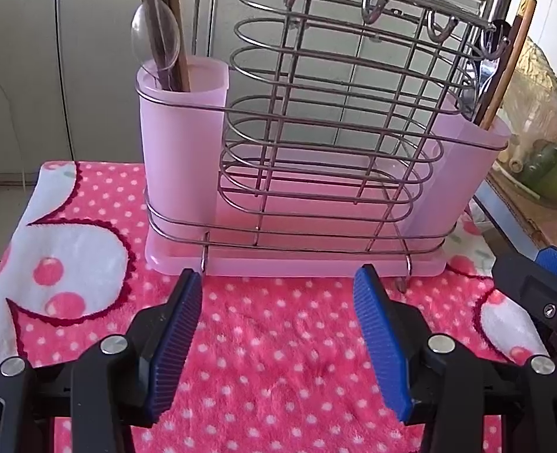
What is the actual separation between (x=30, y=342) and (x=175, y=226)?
0.15 m

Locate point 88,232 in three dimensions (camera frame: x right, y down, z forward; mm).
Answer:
(-180, 9, 311)

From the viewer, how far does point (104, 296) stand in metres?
0.27

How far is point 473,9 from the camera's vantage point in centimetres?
80.7

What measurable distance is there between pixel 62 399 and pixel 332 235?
24.6cm

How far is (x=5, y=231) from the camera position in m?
0.83

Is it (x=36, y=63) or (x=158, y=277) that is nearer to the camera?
(x=158, y=277)

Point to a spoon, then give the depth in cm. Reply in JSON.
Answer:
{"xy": [154, 35], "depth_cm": 19.5}

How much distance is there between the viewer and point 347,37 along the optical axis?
83.5 centimetres

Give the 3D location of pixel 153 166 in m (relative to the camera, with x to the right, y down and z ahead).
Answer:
(-0.085, -0.039, 0.232)

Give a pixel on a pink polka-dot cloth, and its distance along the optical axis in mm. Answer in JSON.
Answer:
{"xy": [277, 382], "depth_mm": 247}

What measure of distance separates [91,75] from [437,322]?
90.1 cm

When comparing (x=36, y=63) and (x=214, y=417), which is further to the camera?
(x=36, y=63)

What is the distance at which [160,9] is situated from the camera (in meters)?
0.19

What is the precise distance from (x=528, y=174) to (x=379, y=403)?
1.248 ft

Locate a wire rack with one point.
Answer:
[324,123]

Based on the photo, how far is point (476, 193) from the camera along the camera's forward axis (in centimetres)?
48.9

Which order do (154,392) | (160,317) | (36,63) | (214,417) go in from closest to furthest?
(154,392), (160,317), (214,417), (36,63)

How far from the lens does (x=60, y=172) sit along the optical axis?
351 millimetres

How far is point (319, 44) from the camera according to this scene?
32.99 inches
